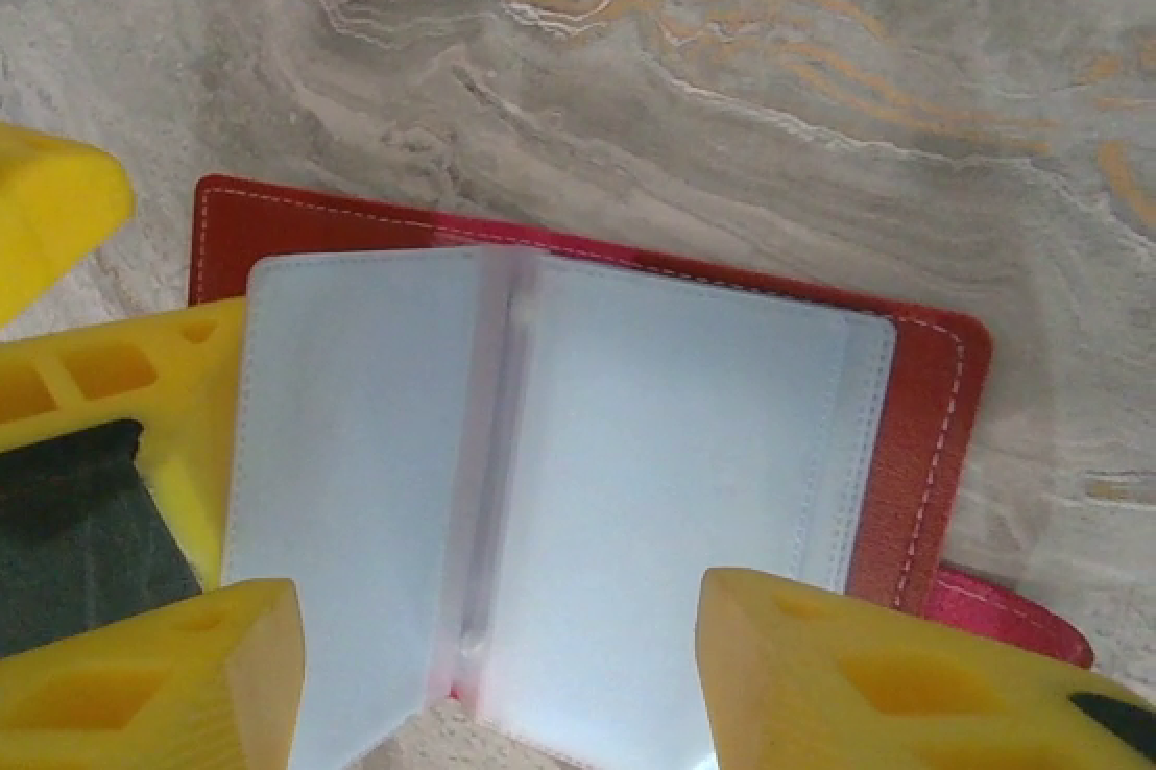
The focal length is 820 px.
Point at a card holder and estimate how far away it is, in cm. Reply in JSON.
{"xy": [503, 447], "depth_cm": 16.2}
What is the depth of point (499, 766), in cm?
18.0
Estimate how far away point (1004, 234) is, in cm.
12.2
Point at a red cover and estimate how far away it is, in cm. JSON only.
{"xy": [249, 220], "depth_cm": 19.9}
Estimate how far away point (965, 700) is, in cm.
6.7
